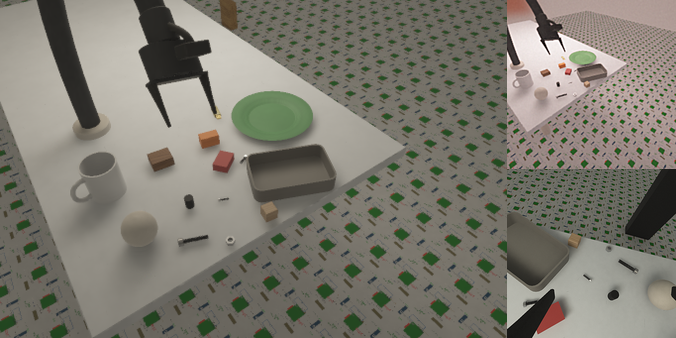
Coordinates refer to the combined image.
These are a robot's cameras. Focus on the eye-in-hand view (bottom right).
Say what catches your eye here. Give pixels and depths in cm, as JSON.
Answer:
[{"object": "ball", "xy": [661, 295], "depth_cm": 24.0}, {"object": "bolt", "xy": [587, 278], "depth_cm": 28.2}, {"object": "cap", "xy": [613, 295], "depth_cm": 25.4}, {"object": "nut", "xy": [610, 247], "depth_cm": 33.7}, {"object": "block", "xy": [551, 317], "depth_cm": 22.0}]

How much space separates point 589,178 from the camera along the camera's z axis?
2095 millimetres

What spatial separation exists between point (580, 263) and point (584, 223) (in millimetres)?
1348

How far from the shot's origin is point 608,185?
2113 millimetres

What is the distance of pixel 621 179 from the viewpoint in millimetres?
2306

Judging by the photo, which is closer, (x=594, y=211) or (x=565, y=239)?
(x=565, y=239)

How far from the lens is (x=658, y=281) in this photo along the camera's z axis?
262 mm

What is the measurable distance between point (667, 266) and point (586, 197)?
1.77 metres

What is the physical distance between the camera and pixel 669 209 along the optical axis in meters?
1.20

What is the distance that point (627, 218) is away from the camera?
1788mm

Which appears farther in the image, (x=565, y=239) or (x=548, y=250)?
(x=565, y=239)

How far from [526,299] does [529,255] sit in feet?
0.31

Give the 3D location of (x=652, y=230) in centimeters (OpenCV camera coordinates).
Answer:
(77.2, -29.0, 148.7)

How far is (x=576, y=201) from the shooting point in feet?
5.76

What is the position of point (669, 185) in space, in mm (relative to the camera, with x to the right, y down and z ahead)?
(680, -594, 1005)

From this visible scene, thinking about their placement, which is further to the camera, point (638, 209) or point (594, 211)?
point (594, 211)

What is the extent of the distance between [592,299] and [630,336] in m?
0.11

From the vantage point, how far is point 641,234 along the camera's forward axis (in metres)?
1.57
